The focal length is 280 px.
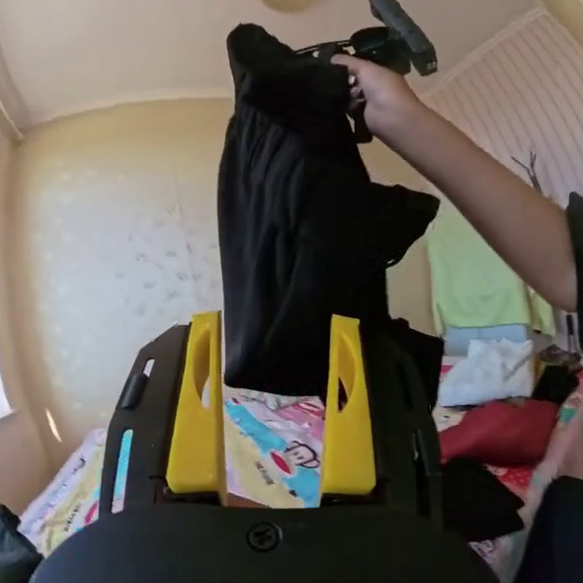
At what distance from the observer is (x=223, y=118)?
1.825m

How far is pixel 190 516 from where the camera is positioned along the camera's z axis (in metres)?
0.043

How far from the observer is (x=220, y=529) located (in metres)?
0.041

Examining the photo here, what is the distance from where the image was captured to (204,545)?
0.038 meters

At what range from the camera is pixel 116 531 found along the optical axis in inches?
1.43

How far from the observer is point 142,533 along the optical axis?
3.7 centimetres

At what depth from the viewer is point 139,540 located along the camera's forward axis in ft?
0.118

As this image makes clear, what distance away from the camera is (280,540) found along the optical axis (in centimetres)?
4.0

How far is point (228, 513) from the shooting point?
44 mm
